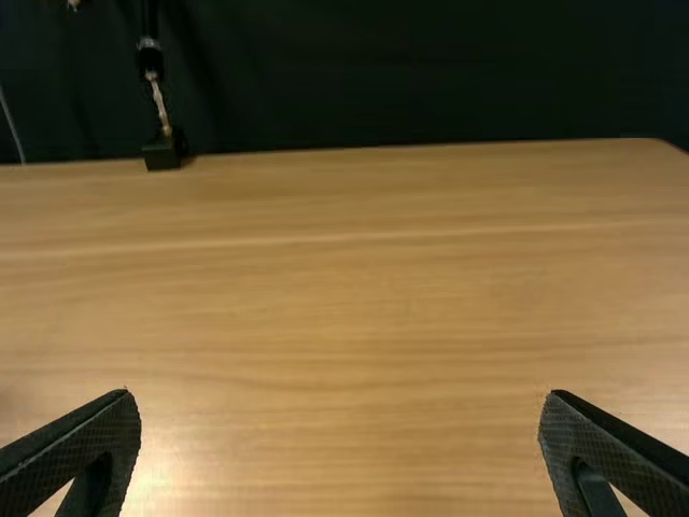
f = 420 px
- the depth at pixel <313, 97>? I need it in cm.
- About 66.8 cm.
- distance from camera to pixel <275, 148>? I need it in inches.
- About 28.2 in.
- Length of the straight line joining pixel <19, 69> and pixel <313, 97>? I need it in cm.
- About 47.2 cm.
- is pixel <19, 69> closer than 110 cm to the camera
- Yes.
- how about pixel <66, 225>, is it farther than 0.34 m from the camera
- Yes.
